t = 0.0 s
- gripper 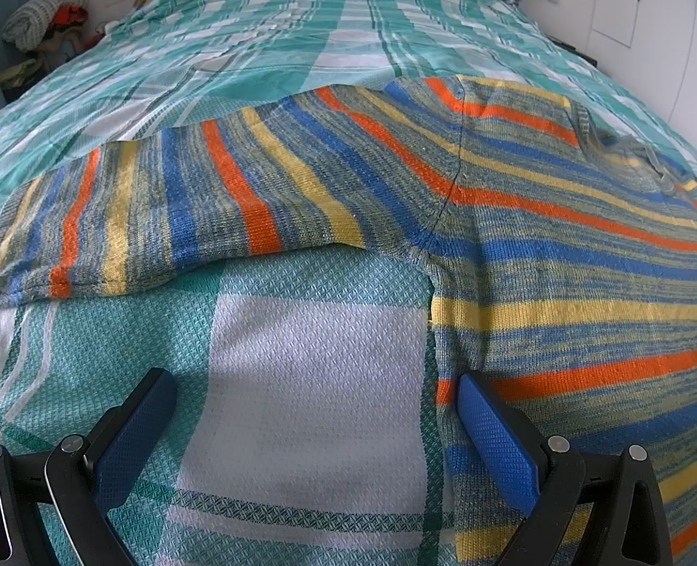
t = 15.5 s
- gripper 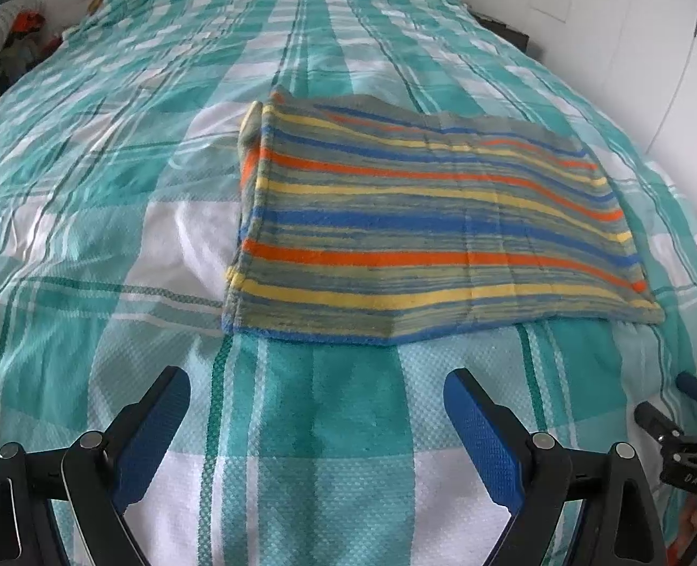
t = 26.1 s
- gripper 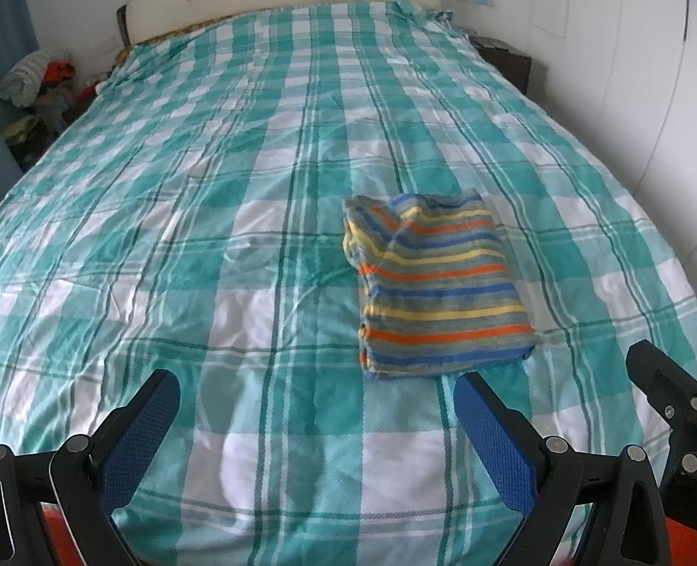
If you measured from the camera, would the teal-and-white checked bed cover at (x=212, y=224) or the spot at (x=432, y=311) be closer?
The spot at (x=432, y=311).
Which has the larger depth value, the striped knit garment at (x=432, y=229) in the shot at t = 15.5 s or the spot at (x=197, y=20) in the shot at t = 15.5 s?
The spot at (x=197, y=20) in the shot at t = 15.5 s.
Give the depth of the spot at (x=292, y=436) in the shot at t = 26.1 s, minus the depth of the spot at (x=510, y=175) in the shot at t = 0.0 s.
12.7 cm.
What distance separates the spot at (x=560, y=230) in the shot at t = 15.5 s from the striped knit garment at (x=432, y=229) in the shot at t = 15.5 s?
About 12.1 cm.
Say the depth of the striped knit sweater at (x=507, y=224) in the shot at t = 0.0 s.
About 12.2 cm.
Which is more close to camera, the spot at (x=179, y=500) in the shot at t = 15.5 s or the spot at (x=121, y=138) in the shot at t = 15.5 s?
The spot at (x=179, y=500) in the shot at t = 15.5 s.
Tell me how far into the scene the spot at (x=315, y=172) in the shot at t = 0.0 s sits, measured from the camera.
About 13.4 cm.
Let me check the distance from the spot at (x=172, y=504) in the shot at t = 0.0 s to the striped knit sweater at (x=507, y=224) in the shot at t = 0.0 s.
About 14.9 cm.
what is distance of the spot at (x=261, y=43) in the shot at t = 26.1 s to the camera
About 104.3 cm.
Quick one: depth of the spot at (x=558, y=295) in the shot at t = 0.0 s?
About 10.2 cm.
